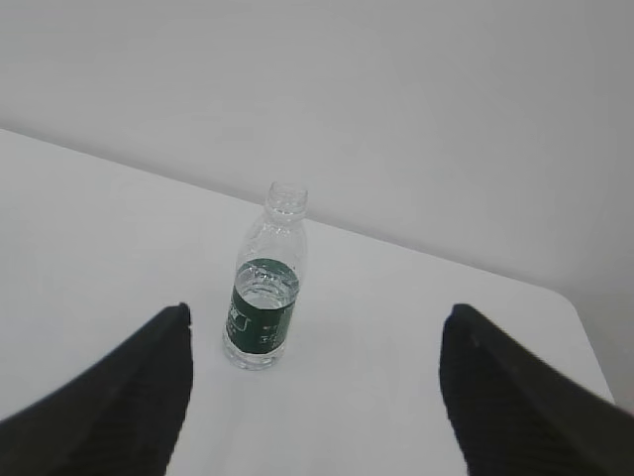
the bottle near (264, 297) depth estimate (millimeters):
389
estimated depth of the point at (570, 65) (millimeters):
512
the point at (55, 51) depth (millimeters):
593
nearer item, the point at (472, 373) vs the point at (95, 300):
point at (472, 373)
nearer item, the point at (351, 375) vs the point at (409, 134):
point at (351, 375)
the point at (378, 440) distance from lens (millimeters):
407
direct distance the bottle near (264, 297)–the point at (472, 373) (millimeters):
300
